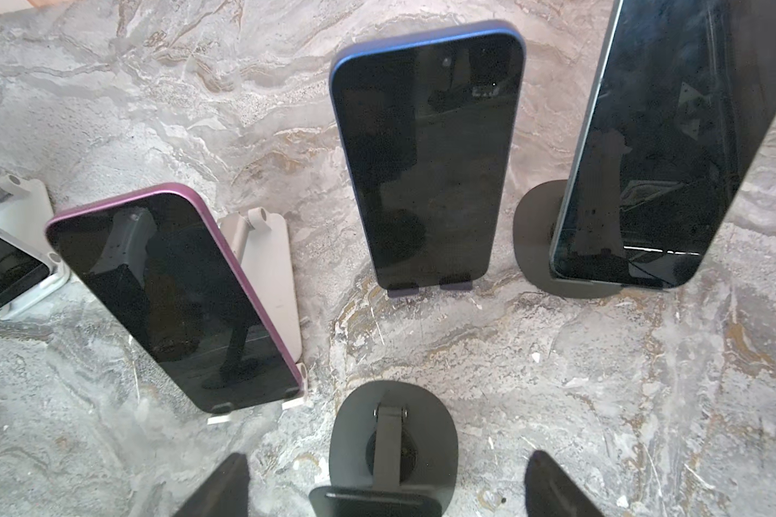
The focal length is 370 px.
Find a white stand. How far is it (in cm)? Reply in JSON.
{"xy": [256, 235], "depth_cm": 28.4}
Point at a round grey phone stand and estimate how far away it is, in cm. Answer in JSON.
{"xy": [535, 217], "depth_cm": 26.4}
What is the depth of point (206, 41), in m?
0.36
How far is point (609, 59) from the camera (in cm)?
14.8
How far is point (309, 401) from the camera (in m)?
0.25
